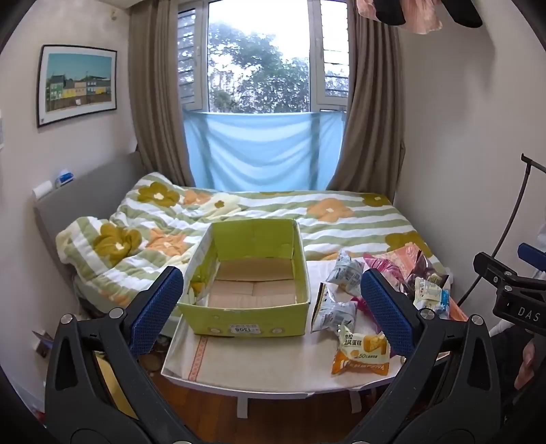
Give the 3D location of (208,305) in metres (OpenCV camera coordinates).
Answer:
(-0.153, 0.227, 0.450)

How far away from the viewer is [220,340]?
376 millimetres

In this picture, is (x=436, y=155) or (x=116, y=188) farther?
(x=116, y=188)

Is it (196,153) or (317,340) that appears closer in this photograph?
(317,340)

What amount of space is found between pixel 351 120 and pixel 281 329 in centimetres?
142.7

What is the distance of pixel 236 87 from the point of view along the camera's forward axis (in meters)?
1.497

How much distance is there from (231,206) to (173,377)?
3.629ft

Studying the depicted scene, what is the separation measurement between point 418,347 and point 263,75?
1808 mm

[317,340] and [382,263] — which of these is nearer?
[317,340]

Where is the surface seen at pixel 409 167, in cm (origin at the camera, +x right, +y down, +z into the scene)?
(100.6, -31.4, 128.6)

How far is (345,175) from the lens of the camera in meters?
1.557

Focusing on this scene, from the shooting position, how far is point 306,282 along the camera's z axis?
1.232ft

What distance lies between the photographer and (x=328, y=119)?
1.554 m

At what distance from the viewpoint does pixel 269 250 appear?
24.20 inches

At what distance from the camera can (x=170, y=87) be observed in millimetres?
1281

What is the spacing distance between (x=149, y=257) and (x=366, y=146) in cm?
159.7

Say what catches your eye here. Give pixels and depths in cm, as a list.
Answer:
- small white table (246,372): 31.2 cm
- orange cake packet (361,353): 28.5 cm
- empty green cardboard box (246,314): 31.1 cm

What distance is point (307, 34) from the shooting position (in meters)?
1.264
